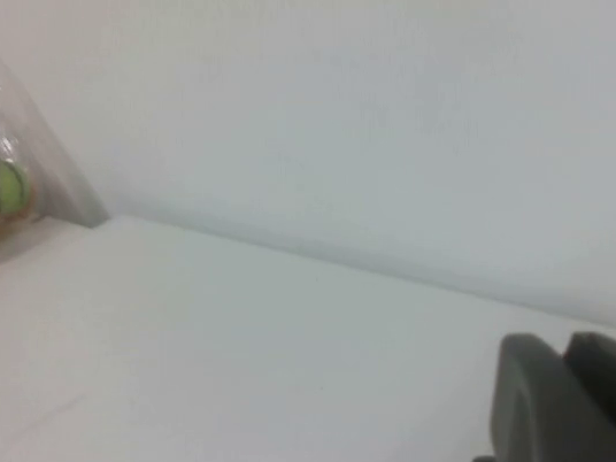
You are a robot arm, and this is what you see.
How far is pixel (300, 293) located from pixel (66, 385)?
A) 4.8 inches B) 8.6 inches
B
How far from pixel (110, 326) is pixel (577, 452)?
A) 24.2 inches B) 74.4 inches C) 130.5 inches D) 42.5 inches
A
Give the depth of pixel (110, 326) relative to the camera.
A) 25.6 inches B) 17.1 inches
A
